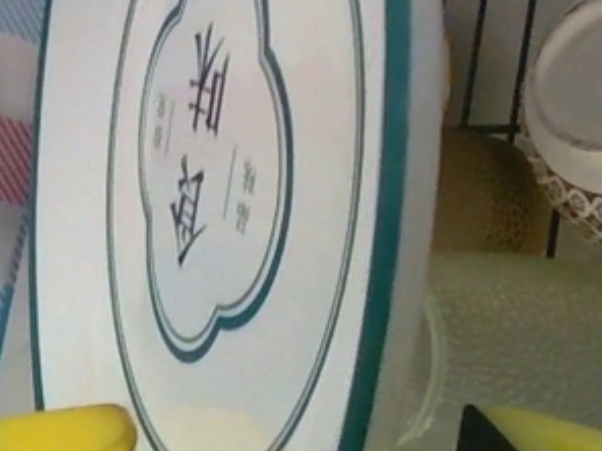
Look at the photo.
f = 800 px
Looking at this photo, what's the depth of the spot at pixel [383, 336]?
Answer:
~7.2 cm
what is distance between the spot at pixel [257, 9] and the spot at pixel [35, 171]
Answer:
~12.9 cm
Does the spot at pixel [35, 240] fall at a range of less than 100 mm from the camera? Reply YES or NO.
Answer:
NO
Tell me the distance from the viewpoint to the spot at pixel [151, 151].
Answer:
~19.2 cm
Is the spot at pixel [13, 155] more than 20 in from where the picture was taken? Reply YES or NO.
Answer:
YES
